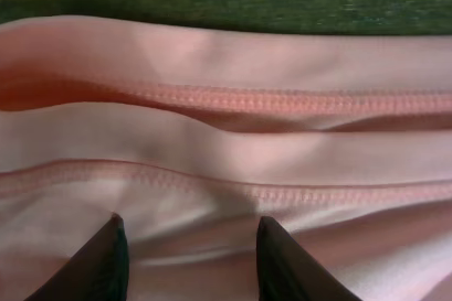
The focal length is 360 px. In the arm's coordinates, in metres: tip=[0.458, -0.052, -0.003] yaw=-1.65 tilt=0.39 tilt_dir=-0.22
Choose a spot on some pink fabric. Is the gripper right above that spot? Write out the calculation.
Pink fabric: pixel (189, 129)
Going straight down, the gripper lands at: (191, 236)
Error right in the image ≈ -0.001 m
Error up in the image ≈ 0.029 m
Image right, in the arm's axes = (cos(yaw), sin(yaw)) = (cos(-1.65), sin(-1.65)) = (-0.079, -0.997)
Image up, in the arm's axes = (-sin(yaw), cos(yaw)) = (0.997, -0.079)
Move = error right · image right + error up · image up = -0.001 · (-0.079, -0.997) + 0.029 · (0.997, -0.079) = (0.029, -0.001) m
New position = tip + move = (0.458, -0.052) + (0.029, -0.001) = (0.487, -0.053) m
Distance to move = √(0.029² + (-0.001)²) = 0.029 m
Lined up (within 0.02 m)? 0.029 ≥ 0.02, so no
